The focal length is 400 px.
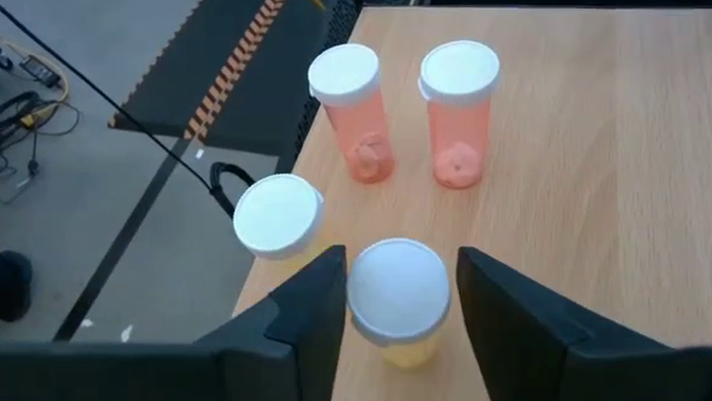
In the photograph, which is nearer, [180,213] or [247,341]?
[247,341]

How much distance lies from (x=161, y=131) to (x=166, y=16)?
87.6 cm

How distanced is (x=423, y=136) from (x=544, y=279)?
8.8 centimetres

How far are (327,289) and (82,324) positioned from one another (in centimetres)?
158.6

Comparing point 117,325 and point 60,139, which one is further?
point 60,139

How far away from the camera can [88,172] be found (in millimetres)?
1694

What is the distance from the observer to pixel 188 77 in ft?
6.107

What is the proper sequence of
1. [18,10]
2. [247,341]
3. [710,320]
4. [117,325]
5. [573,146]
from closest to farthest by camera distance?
[247,341] → [710,320] → [573,146] → [117,325] → [18,10]

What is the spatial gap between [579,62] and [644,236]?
0.099m

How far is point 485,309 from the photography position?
84 mm

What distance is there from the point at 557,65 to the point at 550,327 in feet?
0.602

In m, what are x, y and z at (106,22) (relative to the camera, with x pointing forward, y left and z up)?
(2.279, 1.429, 1.020)

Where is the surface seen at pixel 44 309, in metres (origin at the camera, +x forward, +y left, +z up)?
(1.385, 1.083, -0.380)

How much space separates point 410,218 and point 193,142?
1.636 m

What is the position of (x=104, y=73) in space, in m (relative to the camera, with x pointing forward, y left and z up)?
(2.031, 1.285, 0.646)

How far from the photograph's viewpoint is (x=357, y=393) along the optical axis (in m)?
0.143

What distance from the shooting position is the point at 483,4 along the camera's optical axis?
0.446 metres

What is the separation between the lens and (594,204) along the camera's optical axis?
16.1 cm

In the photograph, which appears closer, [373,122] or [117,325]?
[373,122]

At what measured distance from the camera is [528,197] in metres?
0.169

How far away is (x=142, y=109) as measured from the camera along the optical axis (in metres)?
1.812

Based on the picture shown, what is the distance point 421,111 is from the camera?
20.6 centimetres

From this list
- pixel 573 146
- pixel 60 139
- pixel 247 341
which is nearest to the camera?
pixel 247 341
